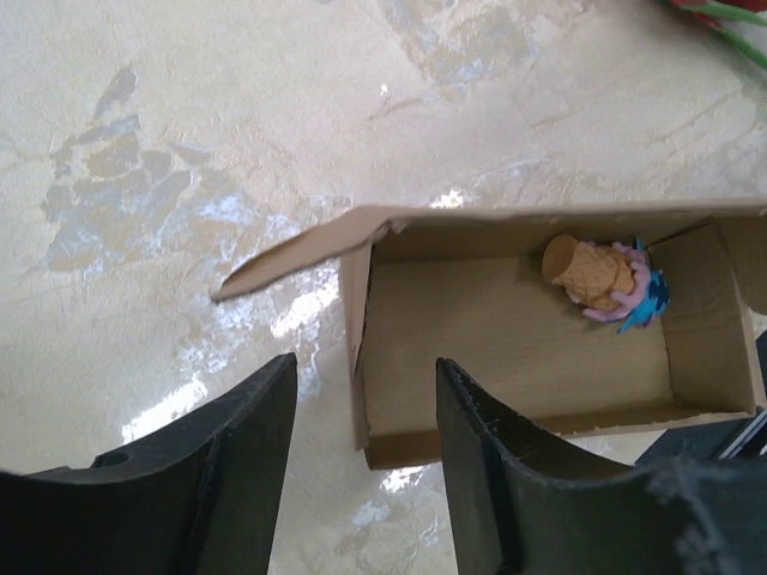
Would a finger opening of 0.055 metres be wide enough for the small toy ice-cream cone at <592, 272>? yes
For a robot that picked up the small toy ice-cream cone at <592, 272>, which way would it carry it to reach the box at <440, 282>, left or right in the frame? left
